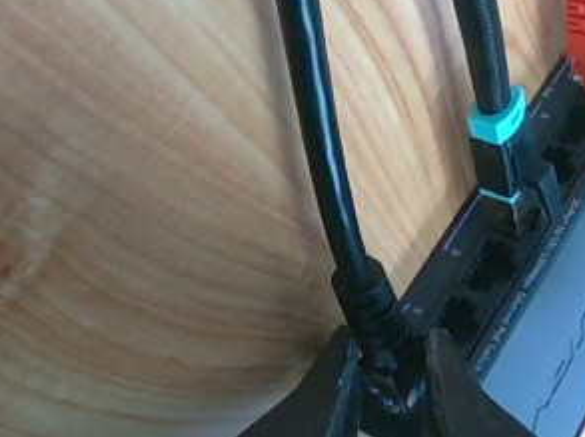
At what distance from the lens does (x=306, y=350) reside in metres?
0.14

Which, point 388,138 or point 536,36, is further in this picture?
point 536,36

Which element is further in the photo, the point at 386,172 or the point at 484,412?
the point at 386,172

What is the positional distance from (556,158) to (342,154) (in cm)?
7.8

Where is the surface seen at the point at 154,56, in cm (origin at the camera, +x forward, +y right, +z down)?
(9.6, -1.6, -1.9)

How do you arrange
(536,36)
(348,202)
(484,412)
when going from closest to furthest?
(484,412) → (348,202) → (536,36)

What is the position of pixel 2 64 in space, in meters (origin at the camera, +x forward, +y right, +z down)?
(0.082, -0.028, -0.015)

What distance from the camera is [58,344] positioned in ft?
0.32

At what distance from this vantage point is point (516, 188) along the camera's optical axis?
15.4 centimetres

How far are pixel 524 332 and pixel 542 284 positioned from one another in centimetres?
1.1

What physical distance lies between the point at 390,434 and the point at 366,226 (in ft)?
0.13

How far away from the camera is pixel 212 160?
10.9cm

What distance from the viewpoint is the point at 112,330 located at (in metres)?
0.10

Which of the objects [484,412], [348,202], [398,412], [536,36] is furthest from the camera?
[536,36]

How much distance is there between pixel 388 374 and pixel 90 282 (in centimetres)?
6.3

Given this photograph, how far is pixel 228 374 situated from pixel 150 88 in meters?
0.05

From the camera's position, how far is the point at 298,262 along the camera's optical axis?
13.2 cm

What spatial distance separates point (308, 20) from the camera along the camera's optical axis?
10.5 centimetres

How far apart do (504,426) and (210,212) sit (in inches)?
1.94

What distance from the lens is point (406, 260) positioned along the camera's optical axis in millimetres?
161

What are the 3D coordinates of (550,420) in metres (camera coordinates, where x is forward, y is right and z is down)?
(0.191, 0.066, 0.052)

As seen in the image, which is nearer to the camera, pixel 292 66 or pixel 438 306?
pixel 292 66

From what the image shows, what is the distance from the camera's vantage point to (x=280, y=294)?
0.13 metres
